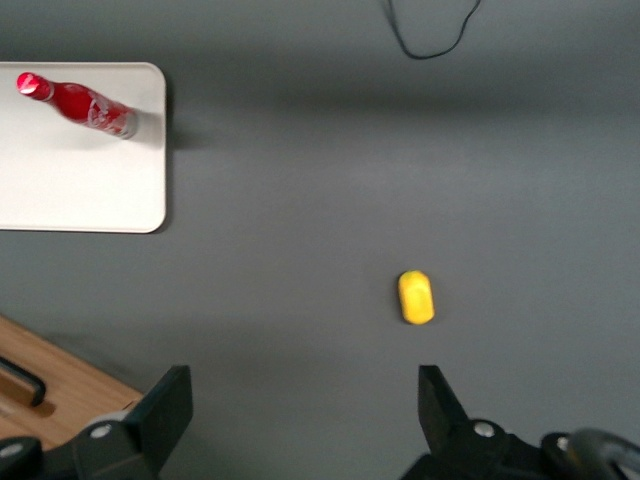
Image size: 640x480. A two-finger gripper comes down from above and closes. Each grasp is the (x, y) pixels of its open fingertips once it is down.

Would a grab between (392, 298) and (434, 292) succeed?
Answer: Yes

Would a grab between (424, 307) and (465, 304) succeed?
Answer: No

